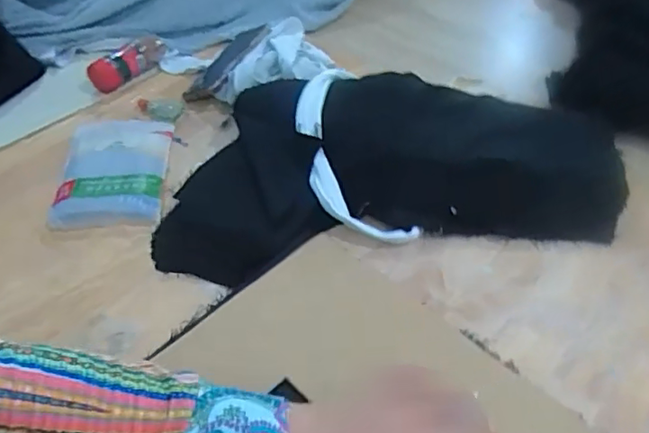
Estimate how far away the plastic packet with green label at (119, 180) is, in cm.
64.4
